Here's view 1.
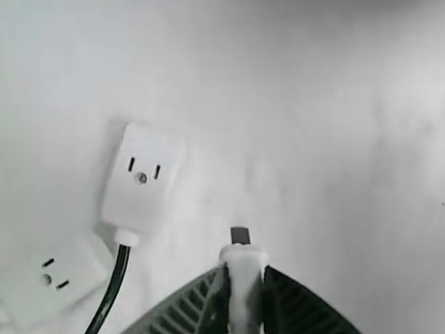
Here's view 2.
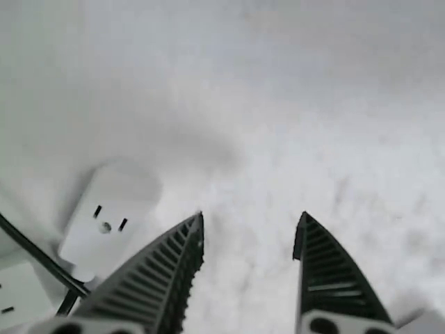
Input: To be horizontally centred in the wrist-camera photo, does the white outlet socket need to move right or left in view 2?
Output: right
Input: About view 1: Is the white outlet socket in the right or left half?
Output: left
